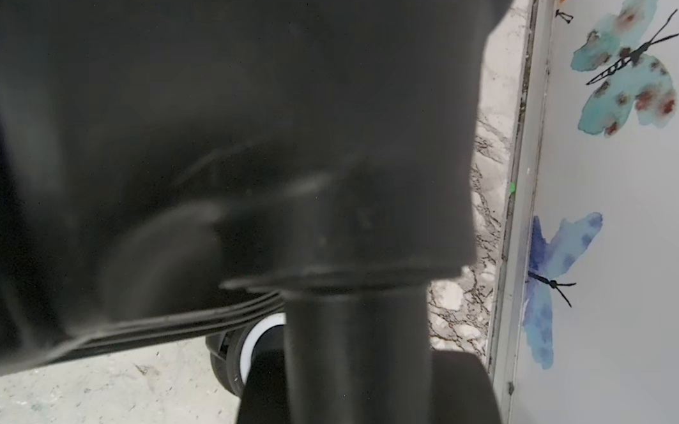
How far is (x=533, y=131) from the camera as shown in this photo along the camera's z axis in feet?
1.426

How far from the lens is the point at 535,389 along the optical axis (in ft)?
1.261

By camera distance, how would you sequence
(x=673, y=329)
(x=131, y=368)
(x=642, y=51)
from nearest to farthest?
(x=131, y=368), (x=673, y=329), (x=642, y=51)

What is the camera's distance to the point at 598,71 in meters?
0.413

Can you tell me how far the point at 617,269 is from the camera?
34.9 cm

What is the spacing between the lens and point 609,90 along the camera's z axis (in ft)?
1.302

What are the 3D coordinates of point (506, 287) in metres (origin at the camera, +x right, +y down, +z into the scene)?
(0.158, 0.066, 0.394)

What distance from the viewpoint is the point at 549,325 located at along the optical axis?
1.277 ft

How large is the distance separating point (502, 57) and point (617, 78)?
11.0 cm

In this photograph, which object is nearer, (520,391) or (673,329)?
(673,329)

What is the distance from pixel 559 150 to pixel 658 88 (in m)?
0.097

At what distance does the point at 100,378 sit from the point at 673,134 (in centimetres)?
43.7

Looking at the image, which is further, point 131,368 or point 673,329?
point 673,329

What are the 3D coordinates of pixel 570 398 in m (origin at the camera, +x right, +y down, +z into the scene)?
(0.197, 0.148, 0.354)

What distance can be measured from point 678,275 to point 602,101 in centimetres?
17.1

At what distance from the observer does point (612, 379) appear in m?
0.330

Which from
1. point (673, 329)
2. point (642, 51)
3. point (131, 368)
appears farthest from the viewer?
point (642, 51)

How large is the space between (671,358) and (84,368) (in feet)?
1.259

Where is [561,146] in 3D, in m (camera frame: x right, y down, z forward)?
(0.227, -0.062, 0.429)

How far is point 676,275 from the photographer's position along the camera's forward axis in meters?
0.308

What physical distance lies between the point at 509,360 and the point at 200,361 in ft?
0.931

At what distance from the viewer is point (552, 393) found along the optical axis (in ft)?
1.212
